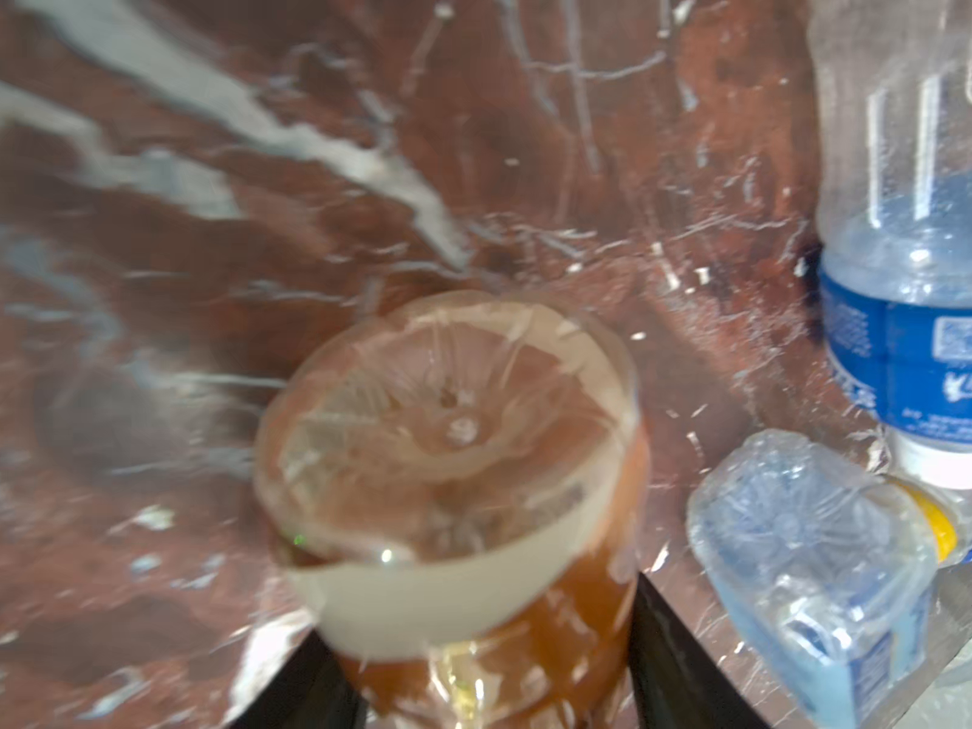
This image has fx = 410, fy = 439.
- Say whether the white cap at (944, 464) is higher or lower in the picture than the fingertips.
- In the picture, the white cap at (944, 464) appears higher than the fingertips.
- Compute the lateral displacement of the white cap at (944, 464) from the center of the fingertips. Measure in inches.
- It's 6.0 in right.
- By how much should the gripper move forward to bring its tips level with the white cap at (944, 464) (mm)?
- Roughly 46 mm.
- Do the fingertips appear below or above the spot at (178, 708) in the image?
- The fingertips appear above the spot at (178, 708) in the image.
